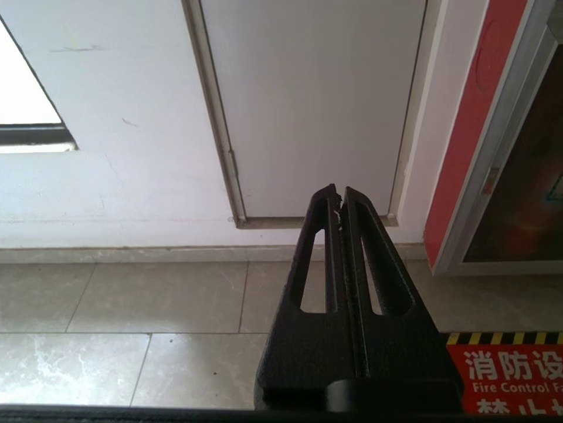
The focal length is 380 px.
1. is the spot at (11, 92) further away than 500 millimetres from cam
Yep
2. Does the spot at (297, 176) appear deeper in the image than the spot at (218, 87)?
Yep
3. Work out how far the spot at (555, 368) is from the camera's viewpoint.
1075 millimetres
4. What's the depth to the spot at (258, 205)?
1295 millimetres
